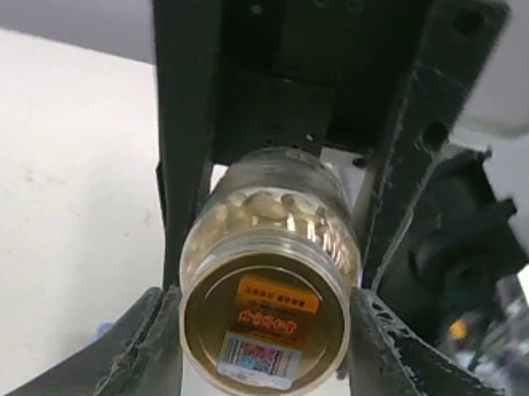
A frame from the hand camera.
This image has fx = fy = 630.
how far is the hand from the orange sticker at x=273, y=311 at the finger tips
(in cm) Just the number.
0.8
